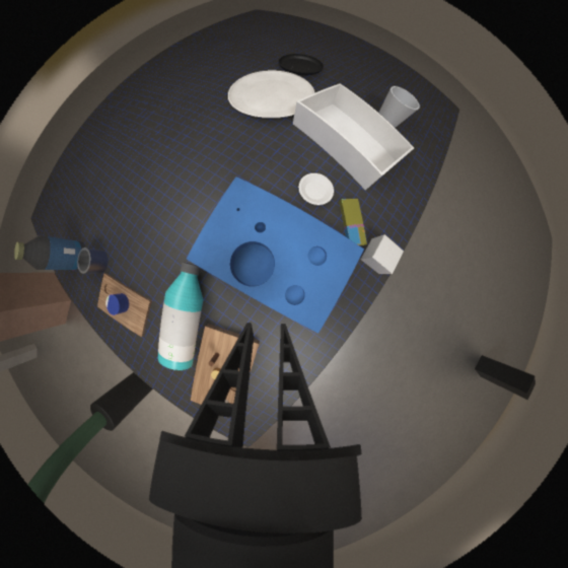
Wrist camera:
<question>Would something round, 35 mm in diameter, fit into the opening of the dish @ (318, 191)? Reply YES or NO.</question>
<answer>YES</answer>
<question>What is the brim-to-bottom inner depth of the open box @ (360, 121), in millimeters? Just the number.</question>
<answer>61</answer>
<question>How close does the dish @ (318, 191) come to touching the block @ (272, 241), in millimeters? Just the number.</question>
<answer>43</answer>
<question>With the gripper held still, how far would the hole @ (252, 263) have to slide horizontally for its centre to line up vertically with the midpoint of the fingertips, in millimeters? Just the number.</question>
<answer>56</answer>
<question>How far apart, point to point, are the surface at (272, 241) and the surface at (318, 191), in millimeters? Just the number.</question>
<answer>149</answer>
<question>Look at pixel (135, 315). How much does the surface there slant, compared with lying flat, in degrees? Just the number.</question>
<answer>0</answer>
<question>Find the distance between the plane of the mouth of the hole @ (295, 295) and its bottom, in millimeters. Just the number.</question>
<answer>9</answer>
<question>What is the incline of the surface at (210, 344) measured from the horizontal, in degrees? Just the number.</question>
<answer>0</answer>
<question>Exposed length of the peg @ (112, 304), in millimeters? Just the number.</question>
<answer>30</answer>
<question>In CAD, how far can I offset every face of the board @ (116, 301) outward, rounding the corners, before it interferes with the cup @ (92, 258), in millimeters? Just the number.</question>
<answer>8</answer>
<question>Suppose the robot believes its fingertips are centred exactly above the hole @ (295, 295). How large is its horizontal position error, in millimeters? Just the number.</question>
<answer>36</answer>
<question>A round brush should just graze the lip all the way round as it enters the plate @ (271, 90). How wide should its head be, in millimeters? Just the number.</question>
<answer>179</answer>
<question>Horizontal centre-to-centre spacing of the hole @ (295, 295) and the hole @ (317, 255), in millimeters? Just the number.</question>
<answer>56</answer>
